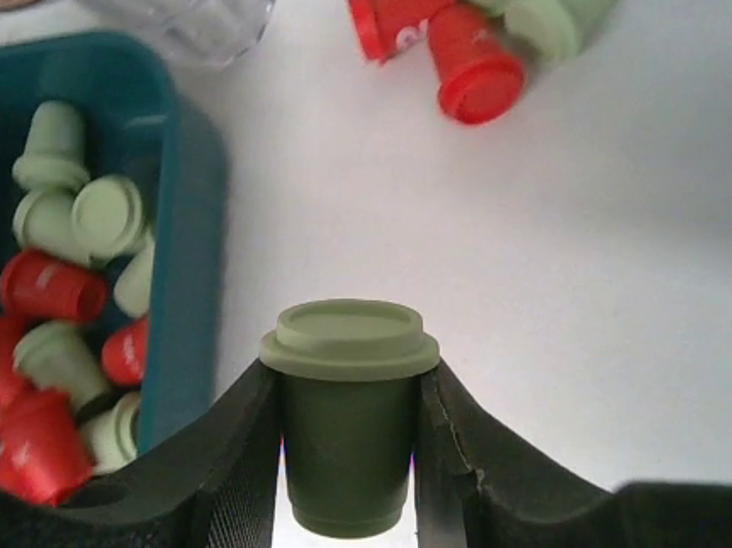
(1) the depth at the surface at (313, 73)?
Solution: 322 millimeters
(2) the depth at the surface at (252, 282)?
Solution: 315 millimeters
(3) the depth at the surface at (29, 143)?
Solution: 333 millimeters
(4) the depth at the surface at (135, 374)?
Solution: 297 millimeters
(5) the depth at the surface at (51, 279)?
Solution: 318 millimeters
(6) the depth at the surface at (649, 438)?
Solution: 249 millimeters
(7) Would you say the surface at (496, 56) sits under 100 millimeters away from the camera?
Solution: no
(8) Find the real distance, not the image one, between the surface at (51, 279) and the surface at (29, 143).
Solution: 72 millimeters
